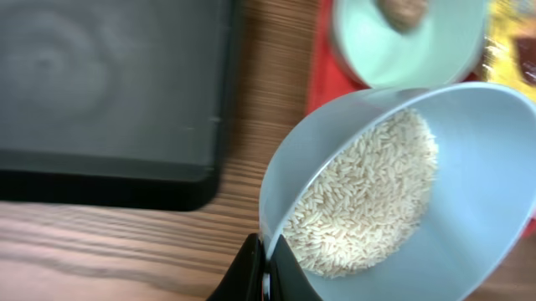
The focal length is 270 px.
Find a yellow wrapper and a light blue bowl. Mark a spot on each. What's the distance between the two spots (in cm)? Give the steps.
Yellow wrapper: at (512, 12), depth ≈ 19.8 cm
Light blue bowl: at (425, 58), depth ≈ 23.7 cm
Gap in the image plane ≈ 4.6 cm
Depth gap = 23.7 - 19.8 = 3.9 cm
Total distance = √(gap in the image plane² + depth gap²) = √(4.6² + 3.9²) = 6.0 cm
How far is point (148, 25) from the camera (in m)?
0.200
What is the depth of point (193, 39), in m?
0.209
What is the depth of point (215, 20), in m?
0.210
